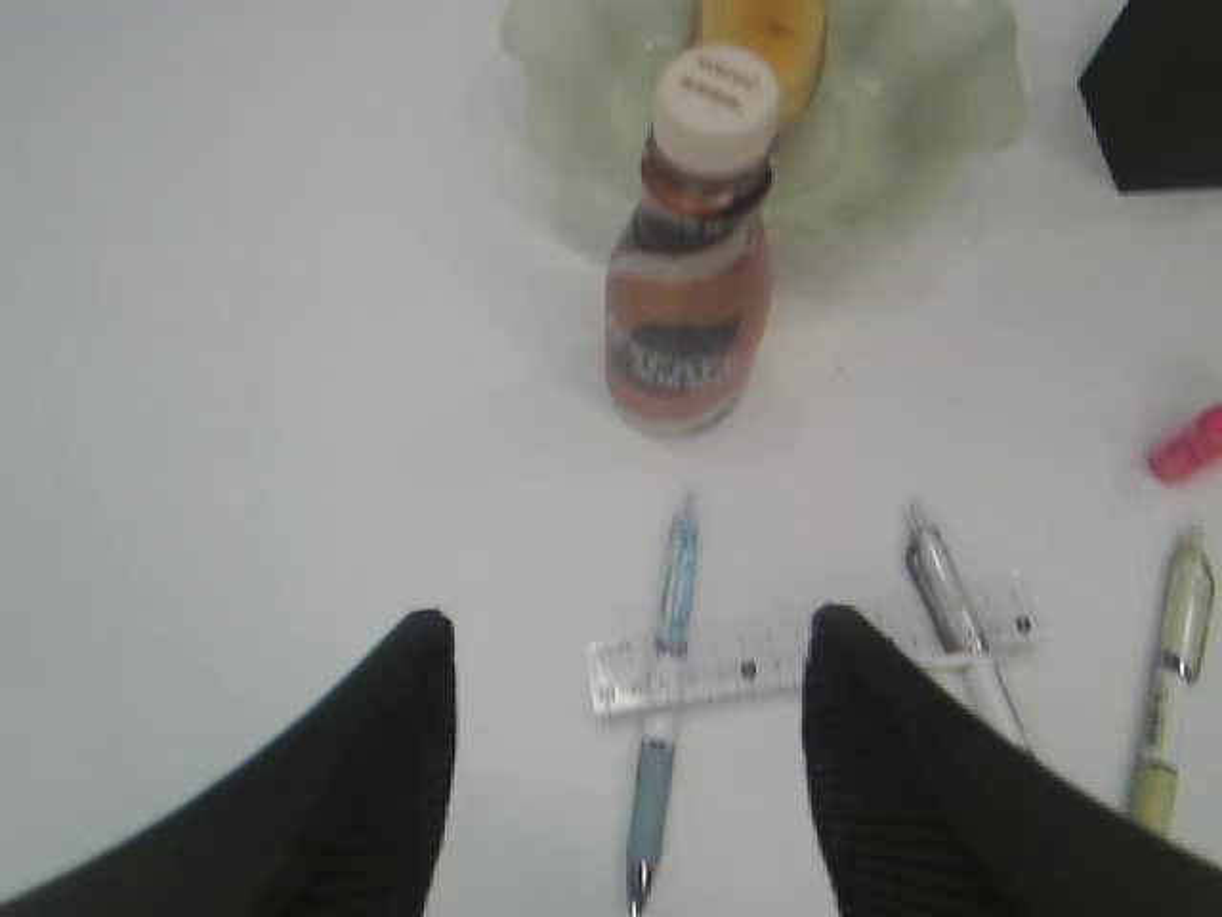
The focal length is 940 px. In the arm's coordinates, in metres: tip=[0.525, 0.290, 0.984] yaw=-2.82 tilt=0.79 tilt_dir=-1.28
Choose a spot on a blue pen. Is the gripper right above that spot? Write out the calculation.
Blue pen: pixel (659, 736)
Spot straight below the gripper: (602, 788)
Offset right in the picture ≈ 0.019 m
Offset up in the picture ≈ 0.016 m
Picture right, in the arm's axes = (cos(yaw), sin(yaw)) = (cos(-2.82), sin(-2.82)) = (-0.949, -0.316)
Picture up, in the arm's axes = (-sin(yaw), cos(yaw)) = (0.316, -0.949)
Move = offset right × picture right + offset up × picture up = 0.019 × (-0.949, -0.316) + 0.016 × (0.316, -0.949) = (-0.013, -0.021) m
Goal = tip + move = (0.525, 0.290) + (-0.013, -0.021) = (0.512, 0.269) m
Length of the move = √((-0.013)² + (-0.021)²) = 0.025 m
Lined up (within 0.02 m)? 0.025 ≥ 0.02, so no
